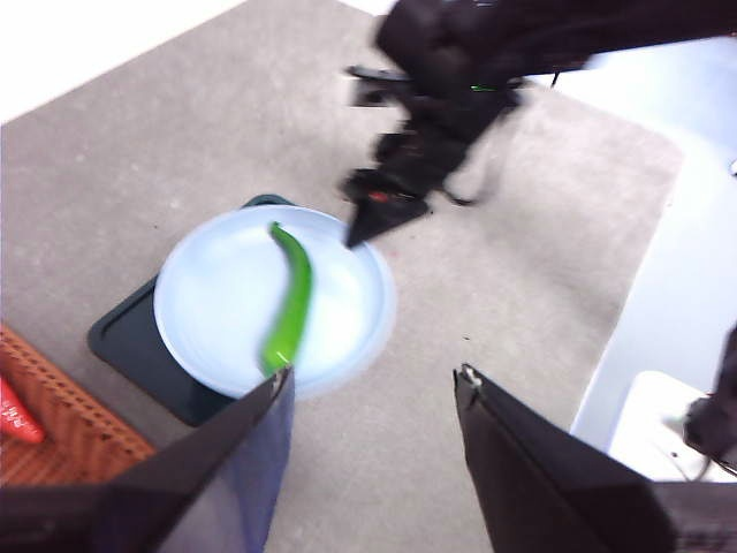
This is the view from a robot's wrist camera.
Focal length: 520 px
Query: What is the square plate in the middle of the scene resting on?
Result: The plate is actually round, and it rests on a dark, flat tray-like object.
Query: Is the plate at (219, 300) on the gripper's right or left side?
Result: Left
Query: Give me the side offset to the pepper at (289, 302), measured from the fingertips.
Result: Left 79 millimeters
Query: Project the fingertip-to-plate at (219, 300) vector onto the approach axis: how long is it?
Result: Approximately 314 millimeters
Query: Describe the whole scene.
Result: A pale plate holding a long, curved vegetable sits on a dark tray-like object on a greyish surface. Part of a basket with a red item inside shows at the left edge. Dark gripper jaws reach in from the bottom, and a blurry black robot arm extends from the top right.
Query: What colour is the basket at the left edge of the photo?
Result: Orange-brown
